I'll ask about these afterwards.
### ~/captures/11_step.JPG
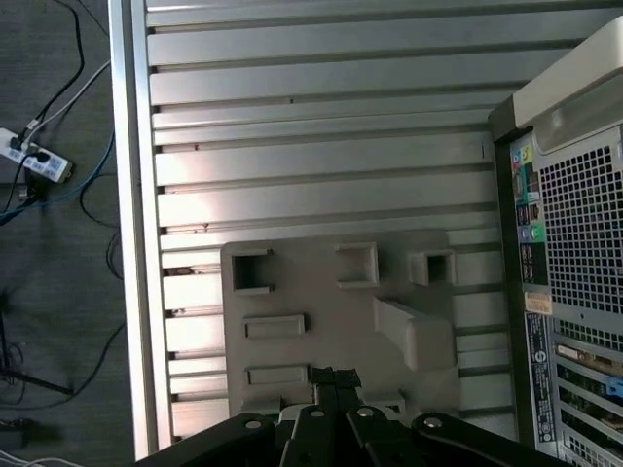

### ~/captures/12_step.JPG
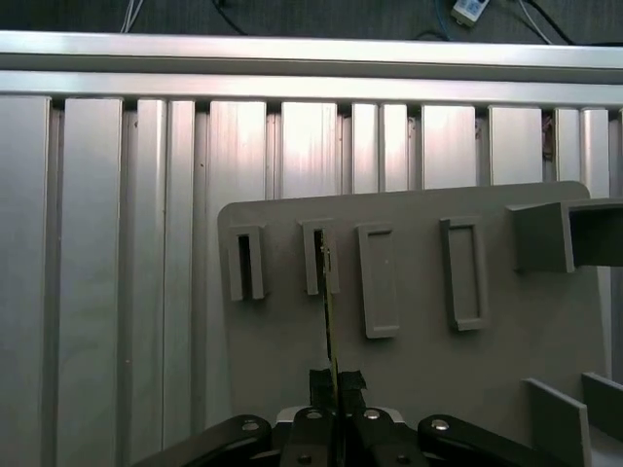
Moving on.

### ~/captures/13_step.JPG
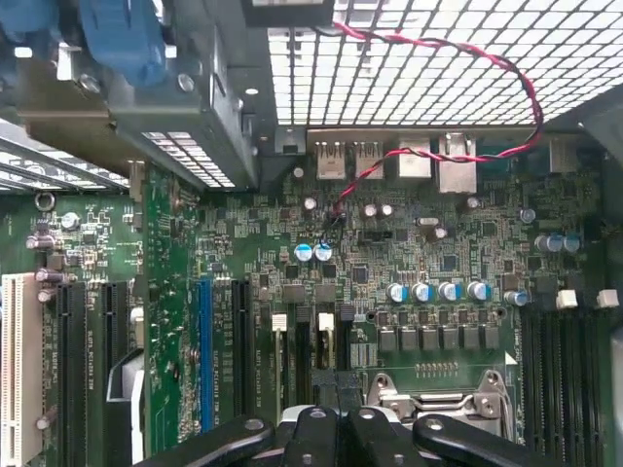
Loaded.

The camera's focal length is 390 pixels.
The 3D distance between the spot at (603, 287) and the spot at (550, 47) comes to sixteen centimetres.
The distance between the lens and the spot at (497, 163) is nineteen centimetres.
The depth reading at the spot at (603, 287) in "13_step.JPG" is twenty centimetres.
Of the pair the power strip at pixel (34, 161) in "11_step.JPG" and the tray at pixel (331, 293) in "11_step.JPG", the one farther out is the power strip.
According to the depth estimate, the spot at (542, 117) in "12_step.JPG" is twenty-three centimetres from the camera.
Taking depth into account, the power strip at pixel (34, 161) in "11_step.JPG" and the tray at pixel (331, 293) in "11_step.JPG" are one hundred twenty-two centimetres apart.
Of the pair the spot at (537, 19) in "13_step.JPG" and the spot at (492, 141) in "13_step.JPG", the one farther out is the spot at (492, 141) in "13_step.JPG".
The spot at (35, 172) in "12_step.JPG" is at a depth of twenty-one centimetres.
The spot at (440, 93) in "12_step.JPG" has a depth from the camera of twenty-two centimetres.
